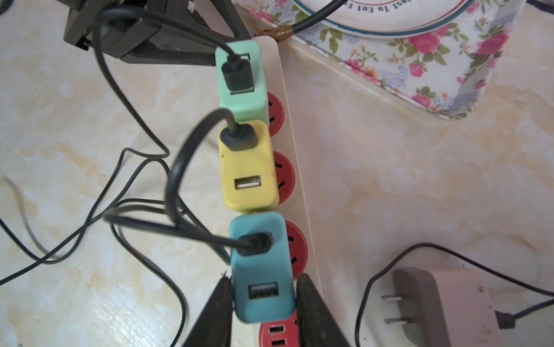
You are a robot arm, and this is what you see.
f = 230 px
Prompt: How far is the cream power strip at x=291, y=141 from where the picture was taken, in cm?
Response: 16 cm

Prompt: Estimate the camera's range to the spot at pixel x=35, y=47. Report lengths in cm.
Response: 21 cm

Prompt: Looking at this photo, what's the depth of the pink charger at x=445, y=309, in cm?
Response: 15 cm

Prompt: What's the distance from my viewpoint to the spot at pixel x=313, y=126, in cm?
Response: 20 cm

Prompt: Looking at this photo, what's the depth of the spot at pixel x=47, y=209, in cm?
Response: 18 cm

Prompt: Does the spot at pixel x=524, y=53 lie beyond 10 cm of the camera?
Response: Yes

